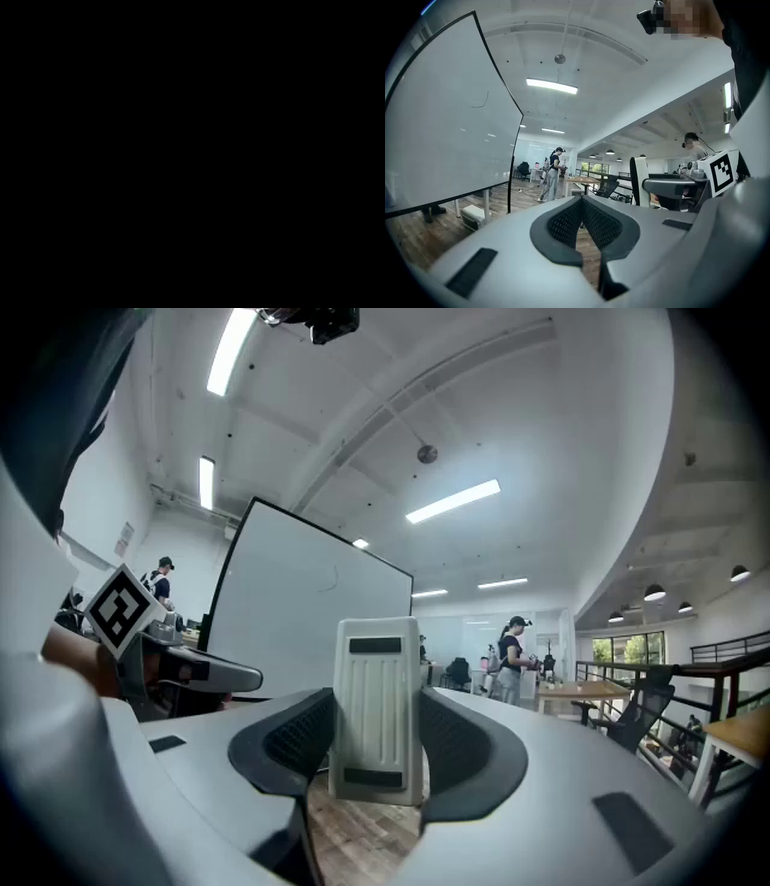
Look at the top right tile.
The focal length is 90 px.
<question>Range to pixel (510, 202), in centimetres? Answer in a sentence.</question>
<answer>Pixel (510, 202) lies at roughly 186.5 centimetres from the camera.</answer>
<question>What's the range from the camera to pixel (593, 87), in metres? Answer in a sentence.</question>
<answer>From where the picture was taken, pixel (593, 87) is about 2.552 metres away.</answer>
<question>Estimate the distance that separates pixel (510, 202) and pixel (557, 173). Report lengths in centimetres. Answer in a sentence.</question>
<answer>Taking depth into account, pixel (510, 202) and pixel (557, 173) are 148.6 centimetres apart.</answer>
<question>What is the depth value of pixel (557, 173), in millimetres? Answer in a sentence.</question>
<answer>Seen from the camera, pixel (557, 173) lies at a depth of 2396 millimetres.</answer>
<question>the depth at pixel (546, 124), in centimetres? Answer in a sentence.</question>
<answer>The camera sees pixel (546, 124) at a depth of 551.6 centimetres.</answer>
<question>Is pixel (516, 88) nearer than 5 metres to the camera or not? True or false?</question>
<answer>true</answer>
